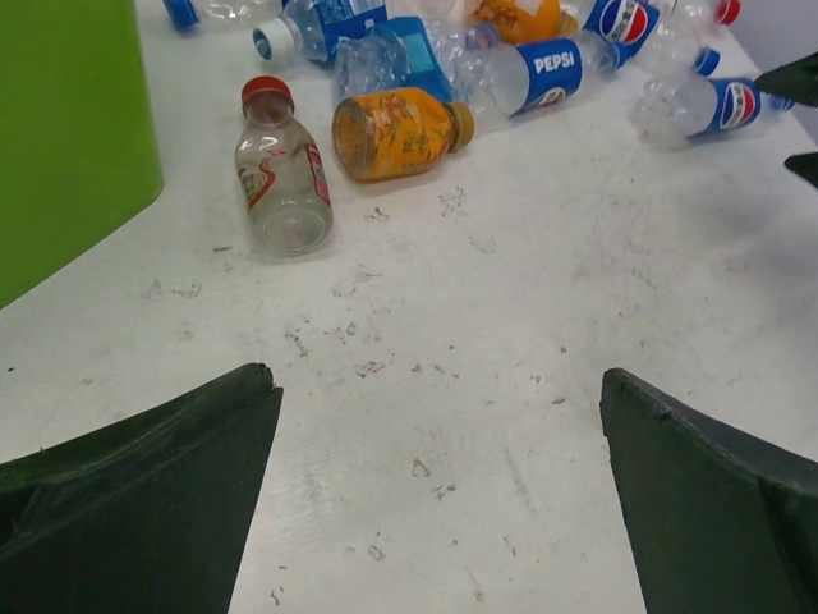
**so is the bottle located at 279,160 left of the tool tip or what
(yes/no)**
Yes.

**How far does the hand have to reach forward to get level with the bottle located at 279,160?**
24.8 cm.

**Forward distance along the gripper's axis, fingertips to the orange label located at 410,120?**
31.4 cm.

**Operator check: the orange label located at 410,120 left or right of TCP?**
Left.

